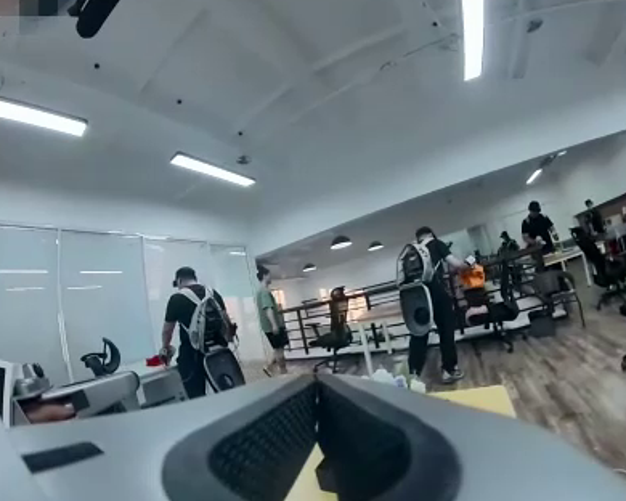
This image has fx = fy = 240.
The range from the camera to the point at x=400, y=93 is 10.4 ft.
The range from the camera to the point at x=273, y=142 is 12.5 ft.
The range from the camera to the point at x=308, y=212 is 13.9 ft.
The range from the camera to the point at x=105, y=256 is 8.4 ft.
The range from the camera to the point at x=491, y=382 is 5.3 ft.
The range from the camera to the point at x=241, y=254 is 14.6 ft.
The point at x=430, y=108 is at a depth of 10.6 ft.
